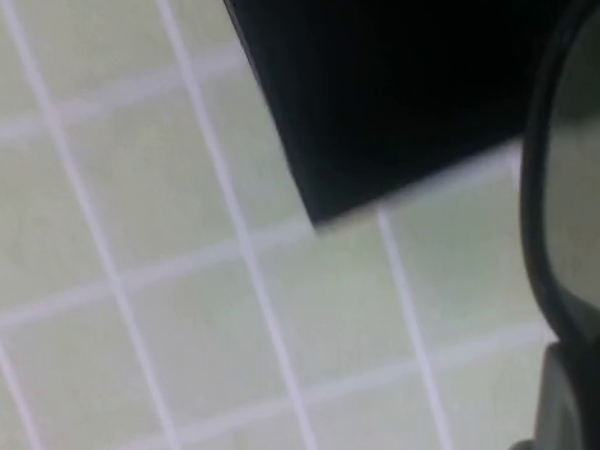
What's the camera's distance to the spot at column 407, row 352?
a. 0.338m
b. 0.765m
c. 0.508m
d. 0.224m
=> d.
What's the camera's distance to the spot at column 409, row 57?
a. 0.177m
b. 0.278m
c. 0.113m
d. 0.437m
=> a.
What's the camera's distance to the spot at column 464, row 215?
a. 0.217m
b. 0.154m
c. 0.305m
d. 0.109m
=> a.
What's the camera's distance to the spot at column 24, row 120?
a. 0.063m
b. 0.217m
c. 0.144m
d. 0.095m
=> b.
